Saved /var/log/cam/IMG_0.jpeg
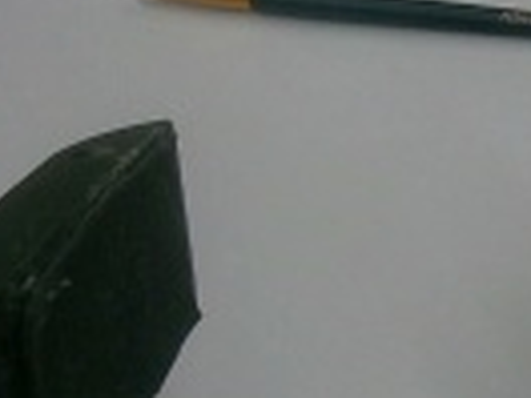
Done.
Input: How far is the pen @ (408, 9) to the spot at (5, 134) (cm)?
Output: 11.3
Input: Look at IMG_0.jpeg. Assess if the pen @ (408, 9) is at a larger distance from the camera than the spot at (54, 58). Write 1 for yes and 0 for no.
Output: 0
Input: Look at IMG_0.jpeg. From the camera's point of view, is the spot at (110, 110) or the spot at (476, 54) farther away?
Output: spot at (110, 110)
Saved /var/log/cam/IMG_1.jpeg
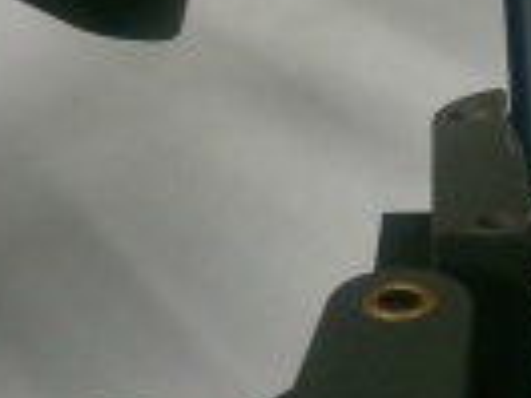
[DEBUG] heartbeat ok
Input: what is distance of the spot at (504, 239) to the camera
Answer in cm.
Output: 7.8
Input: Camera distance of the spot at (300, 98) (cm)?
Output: 25.4
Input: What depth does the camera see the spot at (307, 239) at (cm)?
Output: 22.4
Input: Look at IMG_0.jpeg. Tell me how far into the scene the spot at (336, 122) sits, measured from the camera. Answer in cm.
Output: 21.8
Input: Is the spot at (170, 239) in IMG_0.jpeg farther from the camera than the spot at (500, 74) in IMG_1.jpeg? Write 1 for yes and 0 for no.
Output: 0
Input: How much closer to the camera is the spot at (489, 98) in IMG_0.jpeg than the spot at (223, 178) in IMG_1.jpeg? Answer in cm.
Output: 4.9
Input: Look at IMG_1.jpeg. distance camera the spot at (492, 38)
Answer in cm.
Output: 22.3
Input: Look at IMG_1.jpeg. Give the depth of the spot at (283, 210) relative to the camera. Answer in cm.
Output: 23.4
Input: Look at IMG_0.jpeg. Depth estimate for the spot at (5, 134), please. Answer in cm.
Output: 25.6
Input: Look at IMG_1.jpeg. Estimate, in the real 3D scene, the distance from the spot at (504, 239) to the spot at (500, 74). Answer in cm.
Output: 14.7
